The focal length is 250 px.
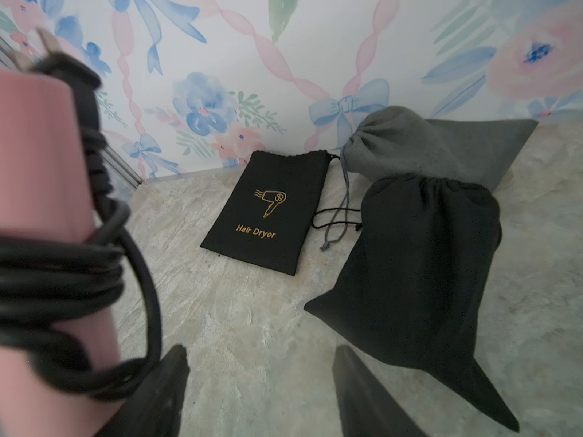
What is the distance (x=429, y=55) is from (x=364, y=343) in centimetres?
37.8

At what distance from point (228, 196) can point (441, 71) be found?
1.495 feet

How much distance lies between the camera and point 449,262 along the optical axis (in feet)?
0.800

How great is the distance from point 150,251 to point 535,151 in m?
0.758

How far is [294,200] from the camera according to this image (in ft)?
1.656

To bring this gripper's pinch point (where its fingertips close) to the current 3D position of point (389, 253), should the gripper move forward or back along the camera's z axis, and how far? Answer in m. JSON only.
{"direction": "forward", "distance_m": 0.180}

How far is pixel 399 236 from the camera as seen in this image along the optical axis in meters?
0.277

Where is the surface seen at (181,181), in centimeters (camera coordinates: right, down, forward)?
(-33.4, -10.2, 70.3)

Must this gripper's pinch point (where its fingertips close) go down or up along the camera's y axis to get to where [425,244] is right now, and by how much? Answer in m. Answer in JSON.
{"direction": "up", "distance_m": 0.027}

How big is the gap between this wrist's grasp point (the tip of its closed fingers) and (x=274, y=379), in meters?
0.290

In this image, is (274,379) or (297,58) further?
(297,58)

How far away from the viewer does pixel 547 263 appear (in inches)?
13.20

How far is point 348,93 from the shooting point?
433mm

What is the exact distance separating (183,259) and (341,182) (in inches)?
14.65

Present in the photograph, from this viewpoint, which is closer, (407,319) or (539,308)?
(407,319)

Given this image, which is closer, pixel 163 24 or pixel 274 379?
pixel 274 379

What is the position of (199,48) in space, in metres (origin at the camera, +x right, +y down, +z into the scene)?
(-0.163, -0.278, 0.415)

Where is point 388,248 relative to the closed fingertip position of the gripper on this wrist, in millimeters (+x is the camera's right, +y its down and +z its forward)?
(113, -21, 184)

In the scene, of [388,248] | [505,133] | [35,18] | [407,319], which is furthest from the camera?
[35,18]

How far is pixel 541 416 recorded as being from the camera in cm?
26.4

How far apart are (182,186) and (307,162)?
385 millimetres

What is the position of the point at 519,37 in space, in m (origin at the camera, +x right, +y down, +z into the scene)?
(0.288, -0.215, 0.352)

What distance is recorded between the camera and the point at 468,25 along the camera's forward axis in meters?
0.348

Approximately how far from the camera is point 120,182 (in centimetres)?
74.2

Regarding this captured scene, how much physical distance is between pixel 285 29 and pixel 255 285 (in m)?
0.388

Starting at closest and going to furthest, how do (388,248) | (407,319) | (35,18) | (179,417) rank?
(179,417) → (407,319) → (388,248) → (35,18)

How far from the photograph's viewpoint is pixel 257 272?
444mm
